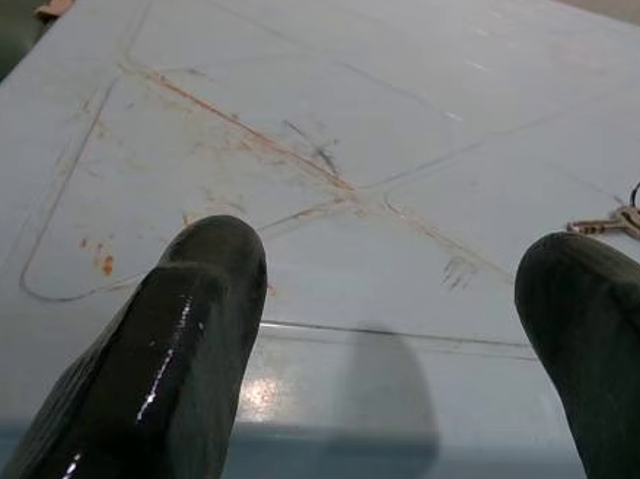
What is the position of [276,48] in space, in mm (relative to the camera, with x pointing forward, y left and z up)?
(329, 24, 107)

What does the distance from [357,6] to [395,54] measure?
0.349 ft

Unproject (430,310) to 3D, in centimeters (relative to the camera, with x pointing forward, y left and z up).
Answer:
(17.2, -3.2, -2.0)

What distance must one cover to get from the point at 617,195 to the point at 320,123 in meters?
0.14

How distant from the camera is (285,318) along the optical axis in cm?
15.4

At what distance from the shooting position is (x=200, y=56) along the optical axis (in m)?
0.29

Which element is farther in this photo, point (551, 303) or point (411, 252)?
point (411, 252)

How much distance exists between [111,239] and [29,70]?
0.11 meters

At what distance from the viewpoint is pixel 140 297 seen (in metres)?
0.07

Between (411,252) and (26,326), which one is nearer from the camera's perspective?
(26,326)

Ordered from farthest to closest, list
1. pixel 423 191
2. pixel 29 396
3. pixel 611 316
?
pixel 423 191 > pixel 29 396 > pixel 611 316

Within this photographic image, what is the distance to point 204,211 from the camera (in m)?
0.18

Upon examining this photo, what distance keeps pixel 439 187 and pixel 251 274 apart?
0.510ft

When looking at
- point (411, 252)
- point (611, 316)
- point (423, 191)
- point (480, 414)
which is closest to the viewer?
point (611, 316)

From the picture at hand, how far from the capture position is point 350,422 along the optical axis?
13.3 centimetres

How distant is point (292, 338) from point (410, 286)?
0.05 metres

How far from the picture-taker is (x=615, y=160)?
12.47 inches

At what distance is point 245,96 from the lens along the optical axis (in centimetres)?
26.4

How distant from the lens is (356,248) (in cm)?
18.9

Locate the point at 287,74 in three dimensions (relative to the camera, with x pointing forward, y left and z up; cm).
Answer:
(30.1, 1.6, 8.4)

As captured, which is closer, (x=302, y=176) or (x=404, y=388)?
(x=404, y=388)

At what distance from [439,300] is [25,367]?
0.11 metres

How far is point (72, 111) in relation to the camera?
0.21m
